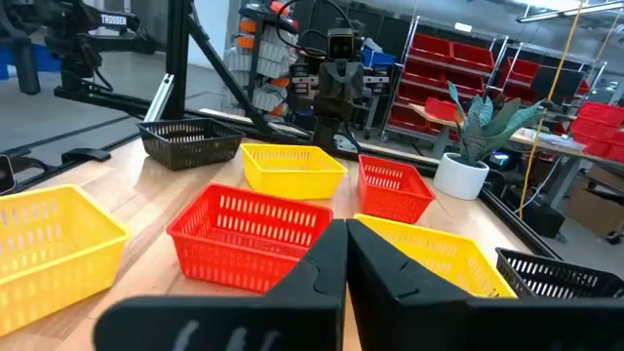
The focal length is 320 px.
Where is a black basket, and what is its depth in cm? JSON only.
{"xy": [191, 142], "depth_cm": 50.5}
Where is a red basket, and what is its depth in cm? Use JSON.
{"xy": [244, 232], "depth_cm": 38.3}
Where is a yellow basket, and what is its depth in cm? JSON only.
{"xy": [63, 239], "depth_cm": 30.8}
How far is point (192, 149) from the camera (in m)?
0.514
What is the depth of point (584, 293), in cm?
38.6
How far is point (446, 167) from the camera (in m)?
0.674
